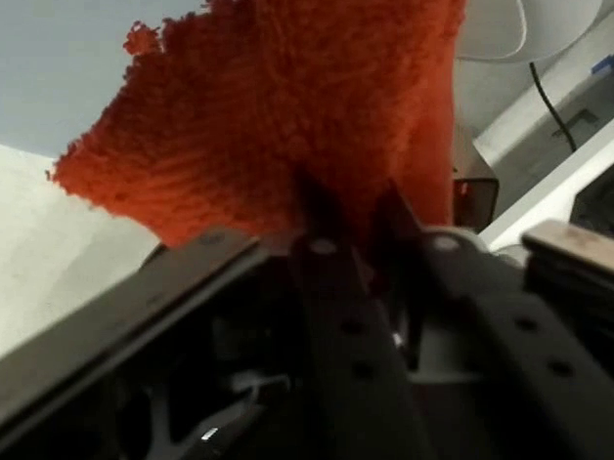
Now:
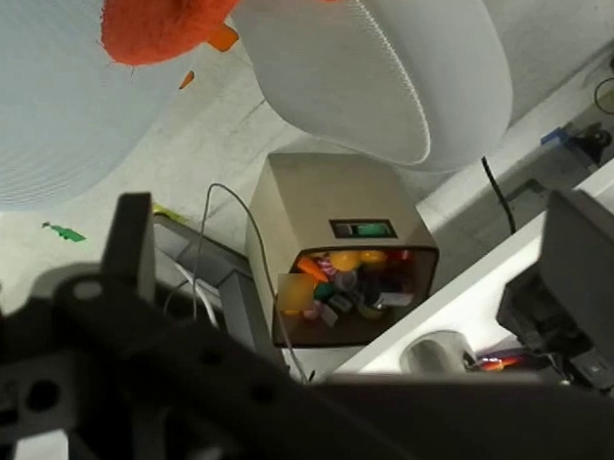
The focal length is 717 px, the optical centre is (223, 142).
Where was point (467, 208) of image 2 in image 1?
[522, 142]
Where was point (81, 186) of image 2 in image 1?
hidden
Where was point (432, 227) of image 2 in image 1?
[490, 160]
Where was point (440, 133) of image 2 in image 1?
[536, 21]
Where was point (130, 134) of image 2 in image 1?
hidden
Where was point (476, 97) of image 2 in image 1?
out of view
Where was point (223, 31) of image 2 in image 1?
out of view
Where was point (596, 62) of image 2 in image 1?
out of view
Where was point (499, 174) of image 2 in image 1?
[555, 103]
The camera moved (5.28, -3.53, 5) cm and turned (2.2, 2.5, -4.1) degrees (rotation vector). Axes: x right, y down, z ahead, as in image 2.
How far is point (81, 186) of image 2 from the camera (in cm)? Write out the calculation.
Same point in image 1: hidden, so can't triangulate
Estimated depth ≈ 85.6 cm
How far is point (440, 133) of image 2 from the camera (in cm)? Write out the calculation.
Same point in image 1: (536, 21)
Lens distortion: small
Without the rotation = (536, 21) rotated by (-2.2, -2.5, 4.1) degrees = (505, 72)
Disparity in x = 505 - 440 = 65 px
Pixels from centre = 505 - 223 = 282 px
Depth = (focal length × move right - pixels from centre × move ahead) / disparity = (717 × 5.28 - 282 × 5) / 65 = (3785.76 - 1410) / 65 = 2375.76 / 65 = 36.6 cm
